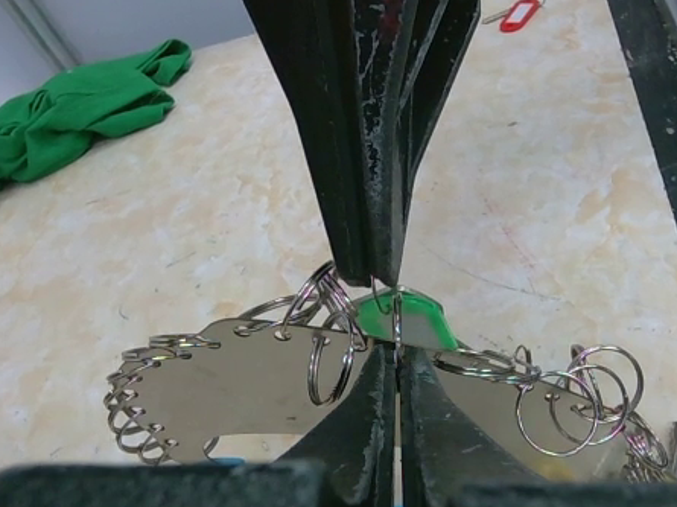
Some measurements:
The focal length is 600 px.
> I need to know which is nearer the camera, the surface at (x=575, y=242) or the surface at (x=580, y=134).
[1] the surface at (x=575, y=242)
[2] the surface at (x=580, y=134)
1
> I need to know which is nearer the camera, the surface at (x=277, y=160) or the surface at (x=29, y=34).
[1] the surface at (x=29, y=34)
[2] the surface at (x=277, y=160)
2
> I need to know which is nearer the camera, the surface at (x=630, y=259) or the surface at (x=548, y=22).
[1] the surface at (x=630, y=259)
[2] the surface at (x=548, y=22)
1
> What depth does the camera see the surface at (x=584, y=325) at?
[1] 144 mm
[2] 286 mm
2
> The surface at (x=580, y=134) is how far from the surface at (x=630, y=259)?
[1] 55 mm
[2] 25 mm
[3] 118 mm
3
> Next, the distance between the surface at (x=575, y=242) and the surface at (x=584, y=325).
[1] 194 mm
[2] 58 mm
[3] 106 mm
2
